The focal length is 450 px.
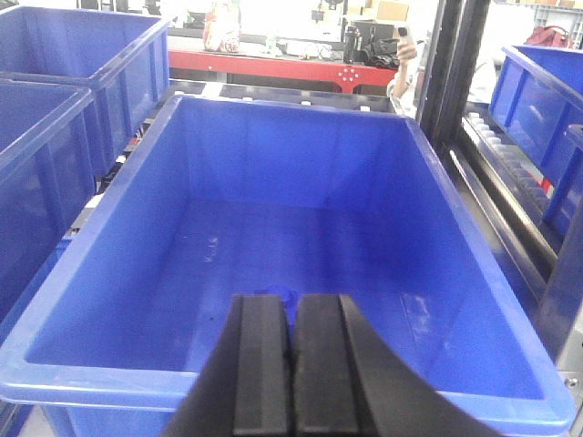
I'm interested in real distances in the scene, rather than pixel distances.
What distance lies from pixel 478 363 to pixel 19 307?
49.0 cm

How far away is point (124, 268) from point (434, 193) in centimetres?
33.7

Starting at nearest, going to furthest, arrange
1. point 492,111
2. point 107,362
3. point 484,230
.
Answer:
point 107,362, point 484,230, point 492,111

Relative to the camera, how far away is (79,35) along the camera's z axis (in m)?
1.054

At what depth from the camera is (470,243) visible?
0.411 m

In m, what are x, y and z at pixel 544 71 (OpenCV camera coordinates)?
(0.486, -0.253, 0.877)

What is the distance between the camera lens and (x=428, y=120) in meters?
0.894

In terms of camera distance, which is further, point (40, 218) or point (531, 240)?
point (531, 240)

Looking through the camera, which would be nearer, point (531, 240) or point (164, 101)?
point (531, 240)

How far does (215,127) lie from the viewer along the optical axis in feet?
2.164

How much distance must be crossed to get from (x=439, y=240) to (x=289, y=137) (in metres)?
0.281

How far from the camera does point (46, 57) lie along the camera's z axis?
1071 mm

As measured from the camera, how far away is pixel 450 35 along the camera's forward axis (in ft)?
2.807

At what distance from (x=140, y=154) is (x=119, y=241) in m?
0.118

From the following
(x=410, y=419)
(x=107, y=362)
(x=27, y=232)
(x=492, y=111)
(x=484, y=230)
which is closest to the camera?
(x=410, y=419)

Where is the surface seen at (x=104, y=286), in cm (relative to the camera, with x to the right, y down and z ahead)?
(-16.1, 7.2, 39.1)

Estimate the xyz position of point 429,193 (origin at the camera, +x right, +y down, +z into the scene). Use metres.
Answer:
(0.158, -0.011, 0.519)

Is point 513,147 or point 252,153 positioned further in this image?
point 513,147

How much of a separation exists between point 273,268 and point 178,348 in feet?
0.548

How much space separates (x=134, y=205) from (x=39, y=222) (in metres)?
0.173

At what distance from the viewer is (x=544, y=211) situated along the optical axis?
70.8cm

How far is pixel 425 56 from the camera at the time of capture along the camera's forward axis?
0.872 m

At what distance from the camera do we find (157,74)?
96.0 centimetres
